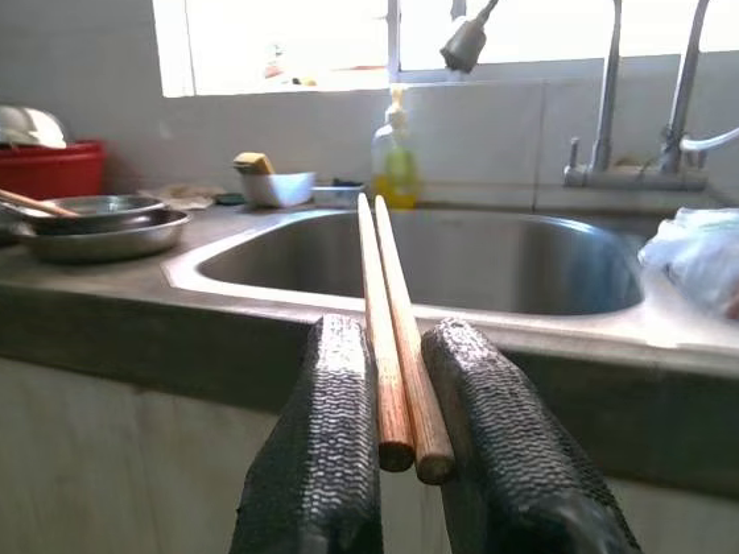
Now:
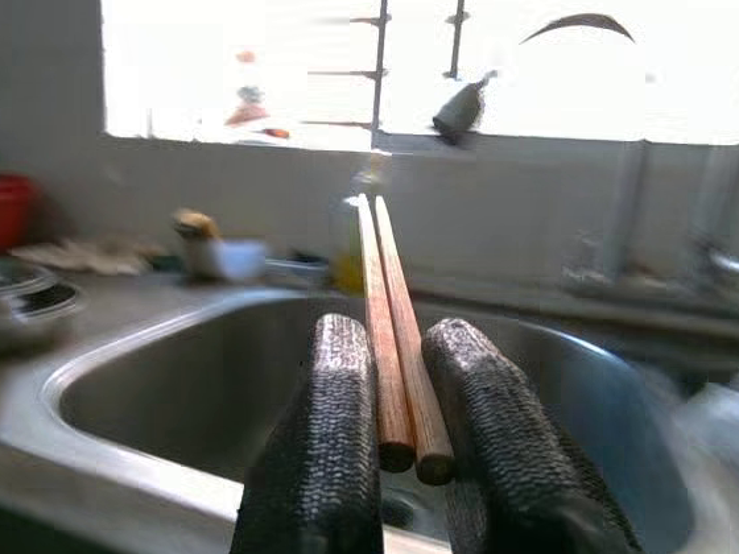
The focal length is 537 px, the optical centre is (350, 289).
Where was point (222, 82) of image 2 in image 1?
[254, 39]
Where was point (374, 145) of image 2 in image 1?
[392, 81]
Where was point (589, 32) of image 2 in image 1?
out of view
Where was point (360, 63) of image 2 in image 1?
[375, 10]
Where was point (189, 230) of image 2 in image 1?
[246, 166]
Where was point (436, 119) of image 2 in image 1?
[443, 51]
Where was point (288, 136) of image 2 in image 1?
[315, 83]
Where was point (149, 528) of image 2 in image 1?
[290, 310]
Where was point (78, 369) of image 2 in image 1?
[201, 257]
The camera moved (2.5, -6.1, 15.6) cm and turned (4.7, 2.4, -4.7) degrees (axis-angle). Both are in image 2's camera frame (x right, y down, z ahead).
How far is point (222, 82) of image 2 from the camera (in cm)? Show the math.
Match in image 1: (254, 39)
Lens distortion: small
With the camera's turn undone = (254, 39) rotated by (-4.7, -2.4, 4.7) degrees = (253, 81)
Parallax in x = 253 - 222 = 31 px
Pixels from centre = 253 - 350 = -97 px
Depth = (focal length * move right - pixels from centre * move ahead) / parallax = (537 * 2.5 - (-97) * 15.6) / 31 = (1342.5 - (-1513.2)) / 31 = 2855.7 / 31 = 92.1 cm
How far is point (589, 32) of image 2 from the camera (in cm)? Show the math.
Match in image 1: out of view, so can't triangulate
Depth: about 51.8 cm
